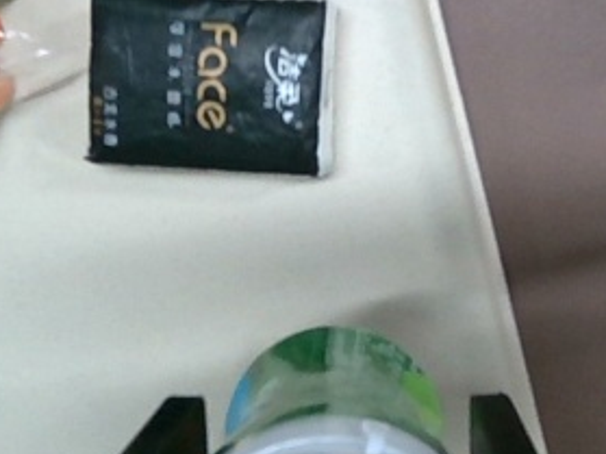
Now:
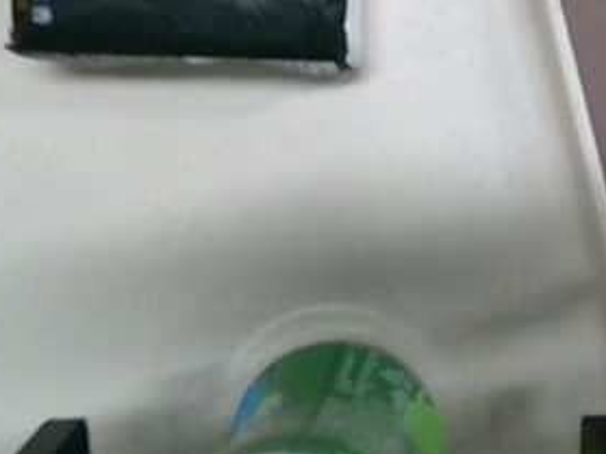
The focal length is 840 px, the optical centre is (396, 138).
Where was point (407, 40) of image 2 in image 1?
[365, 150]
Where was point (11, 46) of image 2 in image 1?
[89, 158]
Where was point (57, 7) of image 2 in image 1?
[121, 135]
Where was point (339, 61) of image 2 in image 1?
[313, 174]
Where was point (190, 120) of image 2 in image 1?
[210, 203]
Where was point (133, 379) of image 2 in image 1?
[167, 385]
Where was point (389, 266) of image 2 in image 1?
[351, 309]
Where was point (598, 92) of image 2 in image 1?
[501, 190]
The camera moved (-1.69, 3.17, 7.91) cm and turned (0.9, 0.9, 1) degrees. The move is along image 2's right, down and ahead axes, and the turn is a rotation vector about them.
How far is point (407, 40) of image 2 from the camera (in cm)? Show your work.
In image 1: (365, 150)
Lens distortion: small
Without the rotation = (365, 150) rotated by (-0.9, -0.9, -1) degrees = (352, 164)
Parallax in y = 164 - 40 = 124 px
Pixels from centre = 164 - 138 = 26 px
Depth = (focal length · move down - pixels from centre · move ahead) / parallax = (840 · 3.17 - 26 · 7.91) / 124 = (2662.8 - 205.66) / 124 = 2457.14 / 124 = 19.8 cm
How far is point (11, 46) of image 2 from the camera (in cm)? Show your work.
In image 1: (89, 158)
Lens distortion: small
Without the rotation = (89, 158) rotated by (-0.9, -0.9, -1) degrees = (74, 177)
Parallax in y = 177 - 46 = 131 px
Pixels from centre = 177 - 138 = 39 px
Depth = (focal length · move down - pixels from centre · move ahead) / parallax = (840 · 3.17 - 39 · 7.91) / 131 = (2662.8 - 308.49) / 131 = 2354.31 / 131 = 18.0 cm
